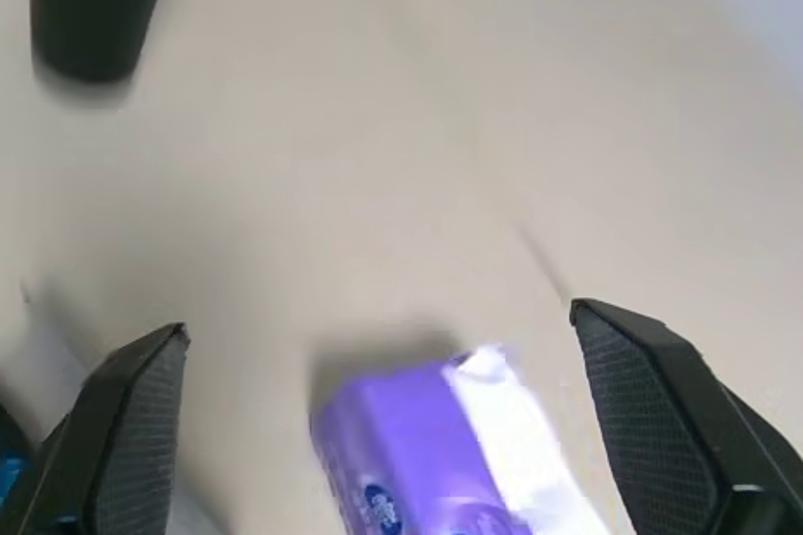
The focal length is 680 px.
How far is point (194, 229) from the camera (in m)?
0.385
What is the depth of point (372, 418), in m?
0.301
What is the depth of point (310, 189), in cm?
43.1
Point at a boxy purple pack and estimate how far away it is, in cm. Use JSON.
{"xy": [452, 494], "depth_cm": 29.1}
